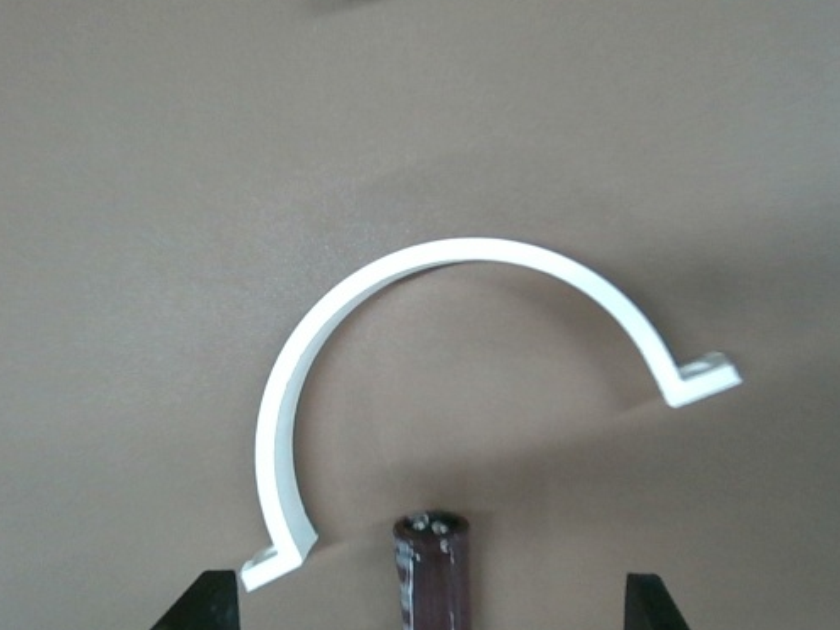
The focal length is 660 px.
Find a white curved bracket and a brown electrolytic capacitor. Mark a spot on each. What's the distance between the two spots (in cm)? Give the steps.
White curved bracket: at (710, 375), depth: about 22.9 cm
Brown electrolytic capacitor: at (431, 539), depth: about 24.3 cm
Gap in the image plane: about 11.6 cm
Depth gap = 24.3 - 22.9 = 1.4 cm
Distance = sqrt(gap in the image plane^2 + depth gap^2) = sqrt(11.6^2 + 1.4^2) = 11.7 cm
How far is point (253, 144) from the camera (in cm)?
25.2
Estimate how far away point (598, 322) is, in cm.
25.2
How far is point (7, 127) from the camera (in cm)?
25.6
